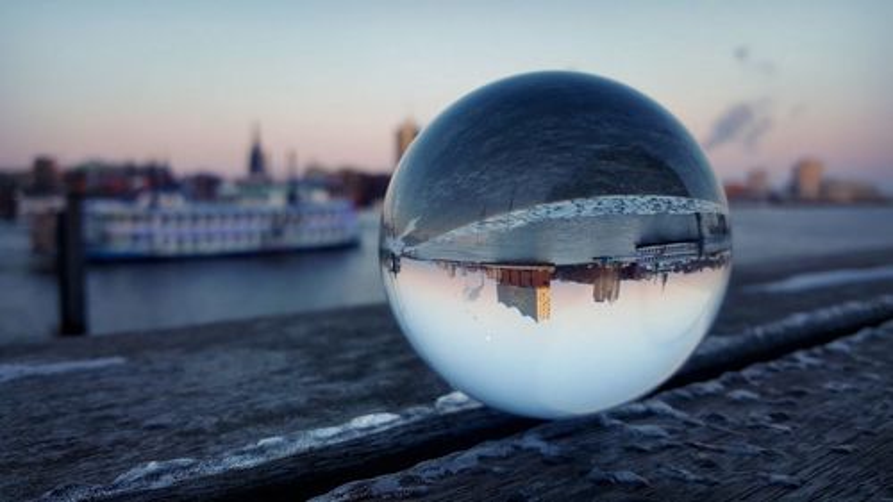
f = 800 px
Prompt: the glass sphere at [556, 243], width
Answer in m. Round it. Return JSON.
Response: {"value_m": 0.08}

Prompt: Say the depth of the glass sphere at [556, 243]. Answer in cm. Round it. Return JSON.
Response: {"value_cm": 18}

